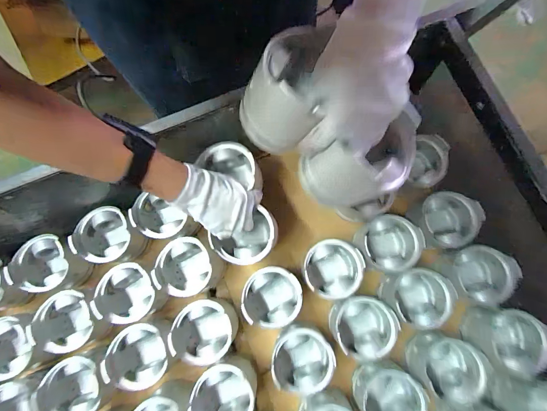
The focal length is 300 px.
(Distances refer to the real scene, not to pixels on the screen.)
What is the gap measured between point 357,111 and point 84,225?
21.58 inches

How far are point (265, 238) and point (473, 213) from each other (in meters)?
0.386

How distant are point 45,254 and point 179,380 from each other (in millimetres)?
364

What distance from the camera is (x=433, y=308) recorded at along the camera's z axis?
0.557 m

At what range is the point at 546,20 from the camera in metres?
1.550

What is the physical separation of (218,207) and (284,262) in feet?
0.883

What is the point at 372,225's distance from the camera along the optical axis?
1.936 ft

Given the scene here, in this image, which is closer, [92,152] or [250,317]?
[92,152]

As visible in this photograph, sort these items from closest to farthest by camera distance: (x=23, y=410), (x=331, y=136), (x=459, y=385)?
(x=331, y=136)
(x=459, y=385)
(x=23, y=410)

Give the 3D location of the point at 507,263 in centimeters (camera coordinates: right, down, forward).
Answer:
(41.5, 10.2, 53.4)

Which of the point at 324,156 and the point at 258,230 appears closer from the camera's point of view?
the point at 324,156

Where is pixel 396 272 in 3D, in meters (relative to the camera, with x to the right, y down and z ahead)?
(0.225, 0.121, 0.550)

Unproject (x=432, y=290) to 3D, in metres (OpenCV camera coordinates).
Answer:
(0.305, 0.163, 0.578)

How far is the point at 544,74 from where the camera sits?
1557 millimetres

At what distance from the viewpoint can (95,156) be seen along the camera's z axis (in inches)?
12.87

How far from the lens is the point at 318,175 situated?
368 millimetres

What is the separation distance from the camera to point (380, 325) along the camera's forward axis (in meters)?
0.560

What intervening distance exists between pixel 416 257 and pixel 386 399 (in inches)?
10.37

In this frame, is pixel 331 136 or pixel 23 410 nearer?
pixel 331 136

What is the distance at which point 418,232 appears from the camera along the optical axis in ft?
1.781

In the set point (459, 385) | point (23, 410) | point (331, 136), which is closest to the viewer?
point (331, 136)

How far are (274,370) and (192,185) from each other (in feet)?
1.060

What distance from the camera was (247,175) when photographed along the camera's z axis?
1.917ft
